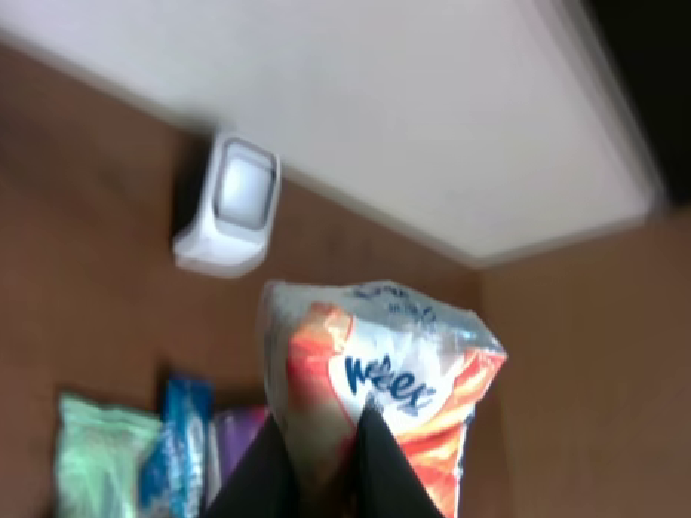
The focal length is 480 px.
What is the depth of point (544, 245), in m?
1.024
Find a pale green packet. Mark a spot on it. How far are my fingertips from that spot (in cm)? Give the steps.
Where the fingertips would meet: pixel (310, 438), depth ≈ 9.5 cm
Pale green packet: pixel (108, 432), depth ≈ 39.2 cm
Ahead = object depth - fingertip depth = 39.2 - 9.5 = 29.7 cm
Right of the fingertips ≈ -16.8 cm
Down from the fingertips ≈ 10.1 cm
Total distance = √(ahead² + right² + down²) = √(29.7² + (-16.8)² + 10.1²) = 35.6 cm
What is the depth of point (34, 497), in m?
0.356
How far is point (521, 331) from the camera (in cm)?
102.7
